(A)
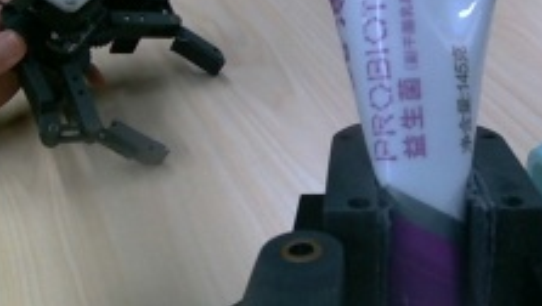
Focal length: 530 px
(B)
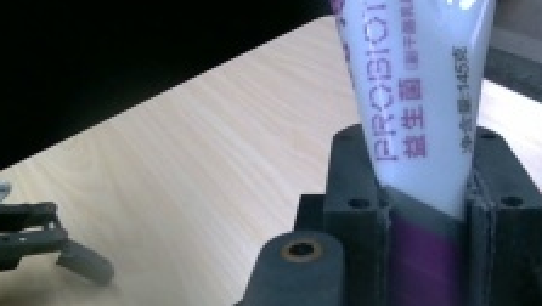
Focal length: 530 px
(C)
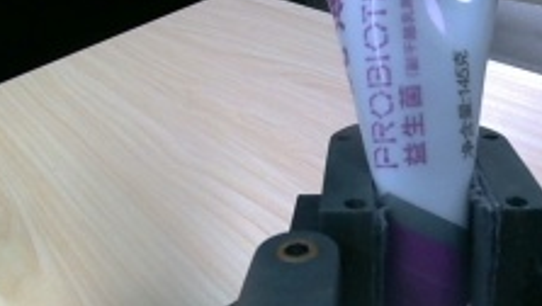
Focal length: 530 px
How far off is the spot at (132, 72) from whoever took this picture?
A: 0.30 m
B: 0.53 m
B
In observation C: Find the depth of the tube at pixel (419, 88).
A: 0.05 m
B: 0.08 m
B
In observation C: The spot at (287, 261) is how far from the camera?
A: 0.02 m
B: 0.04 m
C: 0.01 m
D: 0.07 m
D
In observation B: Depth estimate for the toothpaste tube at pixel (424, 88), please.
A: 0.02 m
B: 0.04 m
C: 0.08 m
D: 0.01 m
C
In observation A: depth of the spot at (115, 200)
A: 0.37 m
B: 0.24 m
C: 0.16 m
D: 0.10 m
A
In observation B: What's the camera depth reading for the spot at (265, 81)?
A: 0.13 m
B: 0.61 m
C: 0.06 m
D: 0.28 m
B
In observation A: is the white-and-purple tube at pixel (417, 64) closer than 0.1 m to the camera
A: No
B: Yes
B
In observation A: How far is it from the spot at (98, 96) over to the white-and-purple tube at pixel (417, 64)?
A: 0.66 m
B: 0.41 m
B
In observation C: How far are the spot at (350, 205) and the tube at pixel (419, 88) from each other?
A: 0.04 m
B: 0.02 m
B
